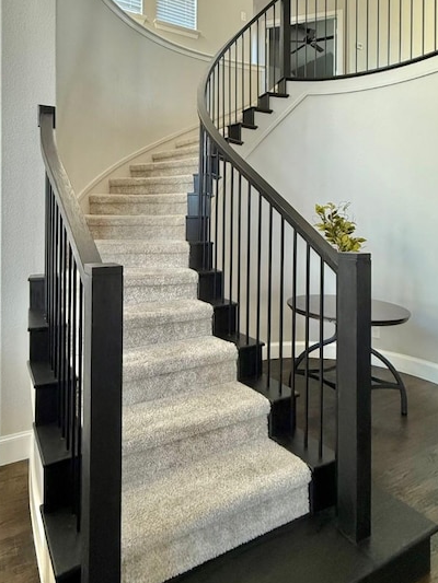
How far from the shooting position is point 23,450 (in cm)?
243

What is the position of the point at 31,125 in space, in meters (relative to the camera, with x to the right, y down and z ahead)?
(-1.06, -0.94, 2.22)

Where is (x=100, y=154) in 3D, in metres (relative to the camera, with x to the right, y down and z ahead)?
(-1.15, -1.33, 3.90)

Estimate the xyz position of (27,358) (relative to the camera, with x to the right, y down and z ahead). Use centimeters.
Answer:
(-107, 36, 238)

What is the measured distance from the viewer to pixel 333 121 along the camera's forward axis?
3.92 metres

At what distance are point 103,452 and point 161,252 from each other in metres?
1.78

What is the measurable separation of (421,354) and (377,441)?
133cm

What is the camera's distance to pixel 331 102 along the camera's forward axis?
3.91m

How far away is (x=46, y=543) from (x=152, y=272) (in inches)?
53.4

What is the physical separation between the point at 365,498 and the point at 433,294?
2.33m

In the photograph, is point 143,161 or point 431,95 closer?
point 431,95

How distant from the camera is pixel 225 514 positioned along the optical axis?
65.4 inches

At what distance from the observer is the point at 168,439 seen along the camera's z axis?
70.6 inches

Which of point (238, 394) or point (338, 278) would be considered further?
point (238, 394)

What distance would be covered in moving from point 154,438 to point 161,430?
38 millimetres

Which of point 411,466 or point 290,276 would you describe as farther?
point 290,276

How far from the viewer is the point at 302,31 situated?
21.7 ft

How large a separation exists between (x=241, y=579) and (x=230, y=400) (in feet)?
2.10

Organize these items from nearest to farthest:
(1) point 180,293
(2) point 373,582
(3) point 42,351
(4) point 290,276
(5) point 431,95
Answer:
(2) point 373,582 → (3) point 42,351 → (1) point 180,293 → (5) point 431,95 → (4) point 290,276

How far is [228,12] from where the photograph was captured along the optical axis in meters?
5.44

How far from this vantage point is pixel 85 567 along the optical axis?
122cm

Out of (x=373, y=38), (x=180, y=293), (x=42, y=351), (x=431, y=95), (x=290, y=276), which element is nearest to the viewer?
(x=42, y=351)

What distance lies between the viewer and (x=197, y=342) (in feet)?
7.46
